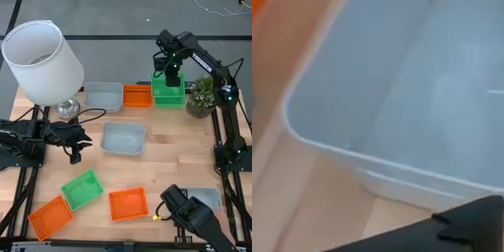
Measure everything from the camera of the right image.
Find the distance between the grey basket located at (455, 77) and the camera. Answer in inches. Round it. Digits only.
12

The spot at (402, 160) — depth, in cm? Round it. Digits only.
28

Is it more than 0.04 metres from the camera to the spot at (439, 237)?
Yes

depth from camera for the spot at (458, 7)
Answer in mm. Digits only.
346

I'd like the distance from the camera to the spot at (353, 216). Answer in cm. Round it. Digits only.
27

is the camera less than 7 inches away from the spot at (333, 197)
No

